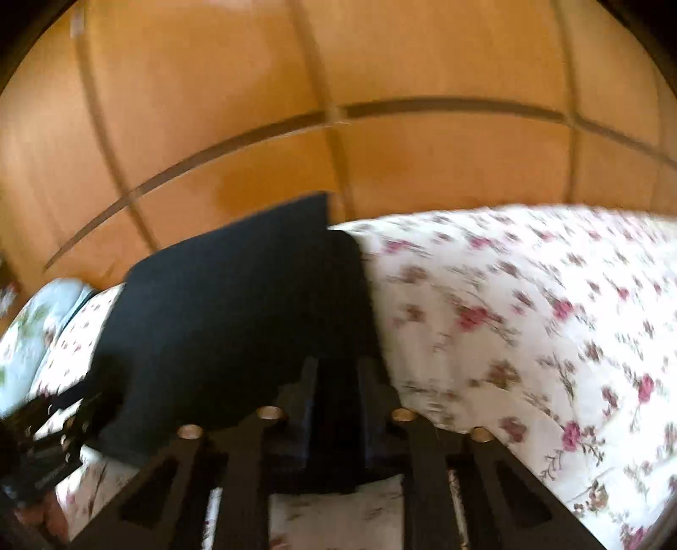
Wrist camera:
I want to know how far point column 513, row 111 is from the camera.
23.3 centimeters

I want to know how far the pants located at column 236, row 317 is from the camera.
14.7 centimeters

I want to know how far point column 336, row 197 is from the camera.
35.0 centimeters

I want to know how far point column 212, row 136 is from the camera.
28.8 centimeters

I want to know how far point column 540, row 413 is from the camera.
11.3 centimeters

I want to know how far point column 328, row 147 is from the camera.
30.3 centimeters

